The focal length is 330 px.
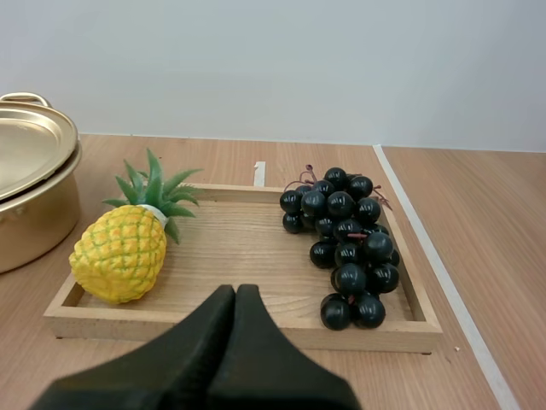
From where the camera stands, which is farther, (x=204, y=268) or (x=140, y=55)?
(x=140, y=55)

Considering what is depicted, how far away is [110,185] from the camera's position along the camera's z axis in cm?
36.8

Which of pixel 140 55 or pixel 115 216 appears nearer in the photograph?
pixel 115 216

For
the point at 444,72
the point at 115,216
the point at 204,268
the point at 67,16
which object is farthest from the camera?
the point at 444,72

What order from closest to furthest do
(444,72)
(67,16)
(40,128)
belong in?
(40,128), (67,16), (444,72)

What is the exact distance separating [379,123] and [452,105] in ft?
0.320

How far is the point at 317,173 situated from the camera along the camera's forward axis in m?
0.405

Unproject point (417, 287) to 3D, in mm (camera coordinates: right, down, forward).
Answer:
(105, 58, 242)

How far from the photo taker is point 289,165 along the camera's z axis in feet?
1.377

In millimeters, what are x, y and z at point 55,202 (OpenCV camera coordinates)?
(-181, -5, 270)

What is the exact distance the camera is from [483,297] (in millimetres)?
267

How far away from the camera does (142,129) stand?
0.461 metres

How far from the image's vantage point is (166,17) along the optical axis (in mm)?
376

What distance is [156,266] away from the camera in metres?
0.229

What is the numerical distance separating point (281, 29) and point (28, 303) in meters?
0.367

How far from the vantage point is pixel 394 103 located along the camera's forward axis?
17.21 inches

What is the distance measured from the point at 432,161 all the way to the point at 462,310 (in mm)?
247

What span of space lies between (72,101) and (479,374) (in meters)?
0.526

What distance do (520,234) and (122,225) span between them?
1.208 ft

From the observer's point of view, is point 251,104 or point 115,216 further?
point 251,104

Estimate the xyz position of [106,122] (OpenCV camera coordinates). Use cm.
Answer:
(-23.4, -11.9, 45.5)

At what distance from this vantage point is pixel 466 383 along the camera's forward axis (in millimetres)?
211

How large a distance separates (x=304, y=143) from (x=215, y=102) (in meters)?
0.134
